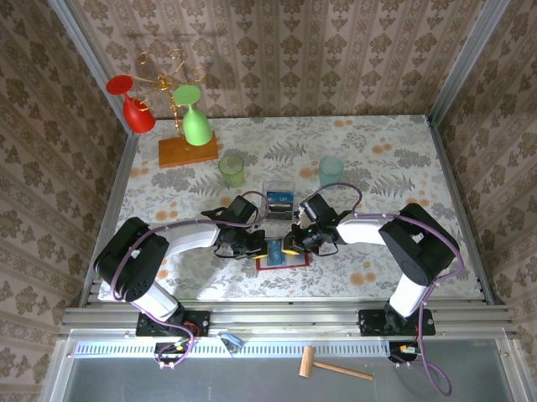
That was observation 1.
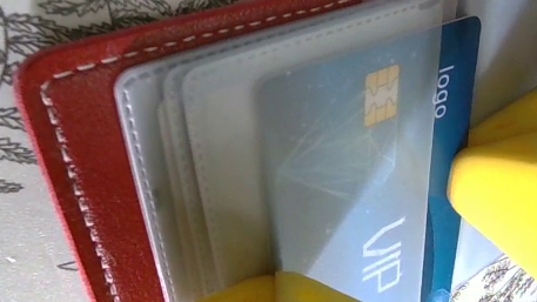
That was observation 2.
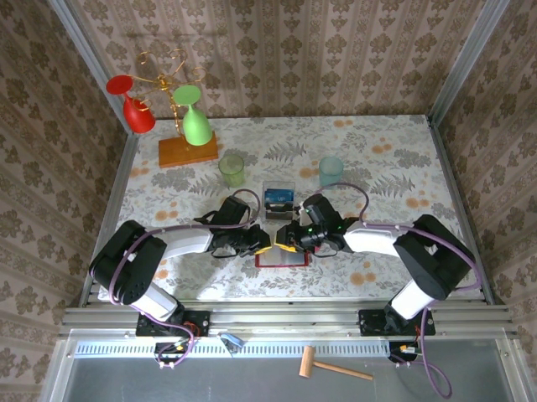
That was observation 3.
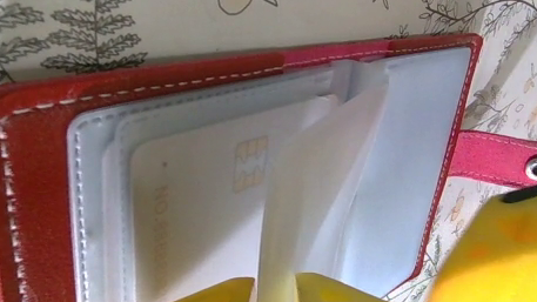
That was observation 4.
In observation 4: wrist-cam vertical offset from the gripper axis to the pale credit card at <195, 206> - Up 2 centimeters.
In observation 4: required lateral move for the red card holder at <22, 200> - Left.
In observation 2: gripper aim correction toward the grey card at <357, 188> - Right 2 centimeters and up 2 centimeters.
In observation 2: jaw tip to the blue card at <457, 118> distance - 6 centimeters.
